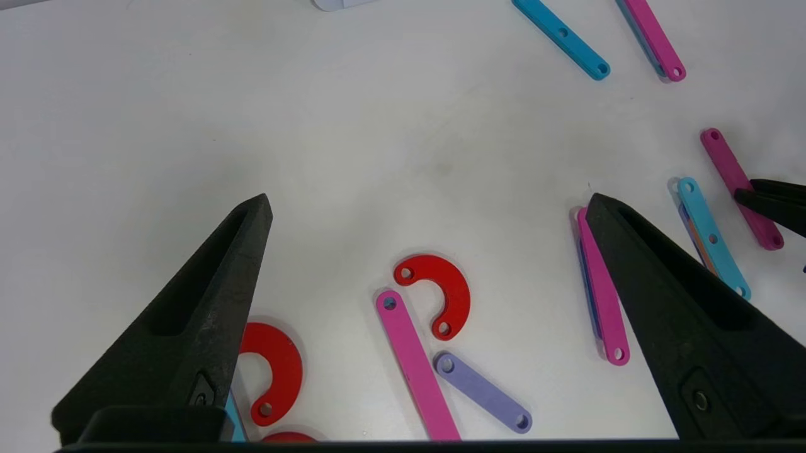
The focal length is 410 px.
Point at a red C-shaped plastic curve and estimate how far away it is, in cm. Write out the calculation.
Position in the image: (267, 341)
Endpoints: (265, 324), (281, 417)
Apparent size = √((281 − 265)² + (417 − 324)²) = 94 px
Actual size ≈ 6.3 cm
Depth = focal length × actual size ÷ apparent size = 410 × 6.3 ÷ 94 = 27.5 cm
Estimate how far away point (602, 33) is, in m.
0.399
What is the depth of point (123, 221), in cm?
28.8
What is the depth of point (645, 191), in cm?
36.9
